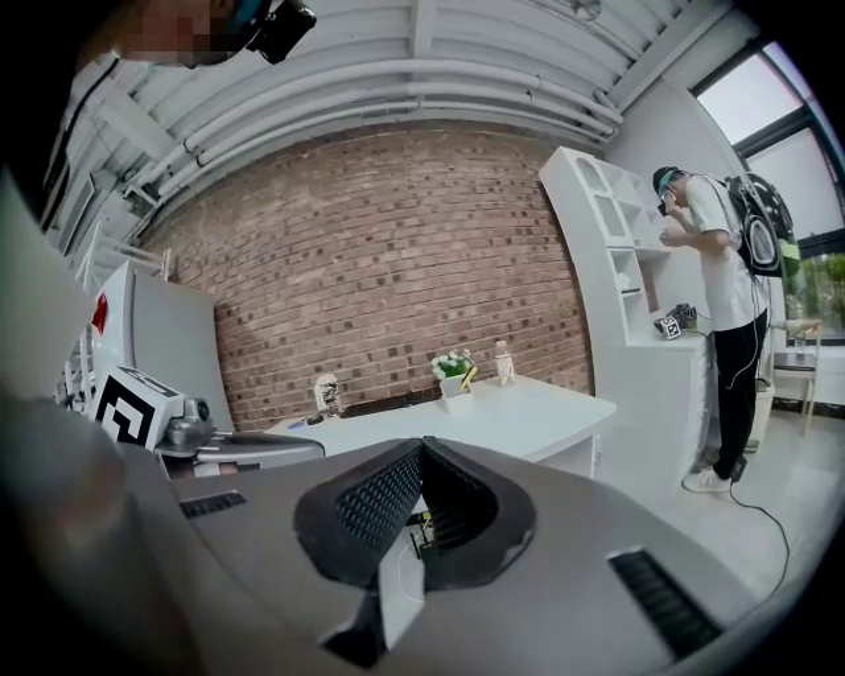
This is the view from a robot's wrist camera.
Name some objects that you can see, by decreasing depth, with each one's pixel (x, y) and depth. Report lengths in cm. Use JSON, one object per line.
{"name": "potted green plant", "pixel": [450, 370], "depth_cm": 82.2}
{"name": "white bottle", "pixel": [326, 390], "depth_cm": 78.1}
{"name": "white bottle", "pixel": [503, 361], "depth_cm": 74.1}

